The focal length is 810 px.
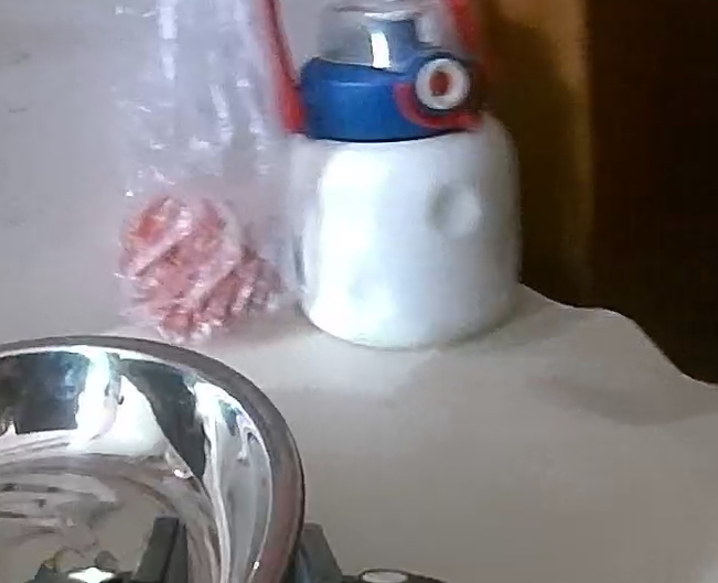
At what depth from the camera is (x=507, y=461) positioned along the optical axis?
1.022 ft

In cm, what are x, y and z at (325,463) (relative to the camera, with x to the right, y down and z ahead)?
(-1.3, 6.9, 32.4)

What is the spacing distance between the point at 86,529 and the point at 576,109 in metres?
0.324

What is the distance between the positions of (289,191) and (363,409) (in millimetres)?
103

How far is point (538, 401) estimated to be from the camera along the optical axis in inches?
13.56

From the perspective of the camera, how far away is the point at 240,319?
0.406 meters

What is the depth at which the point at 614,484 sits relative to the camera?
0.954 ft

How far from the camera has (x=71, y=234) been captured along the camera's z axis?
16.77 inches

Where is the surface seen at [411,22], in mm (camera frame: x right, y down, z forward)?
(26, -120, 353)

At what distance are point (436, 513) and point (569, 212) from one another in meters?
0.208

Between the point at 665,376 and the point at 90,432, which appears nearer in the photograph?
the point at 90,432

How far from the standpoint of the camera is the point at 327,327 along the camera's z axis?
410mm

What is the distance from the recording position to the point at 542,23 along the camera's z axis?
1.318 feet

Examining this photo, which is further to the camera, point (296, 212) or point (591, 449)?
point (296, 212)

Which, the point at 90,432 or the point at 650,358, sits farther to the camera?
the point at 650,358

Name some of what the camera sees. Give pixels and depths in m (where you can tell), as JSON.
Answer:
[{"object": "large steel plate", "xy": [47, 461], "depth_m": 0.199}, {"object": "clear plastic bag", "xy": [196, 108]}, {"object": "white bottle", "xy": [406, 229], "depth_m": 0.366}, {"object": "bench", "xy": [610, 461], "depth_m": 0.304}]

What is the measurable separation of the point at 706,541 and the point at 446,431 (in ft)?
0.392

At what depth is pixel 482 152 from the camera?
1.208 feet
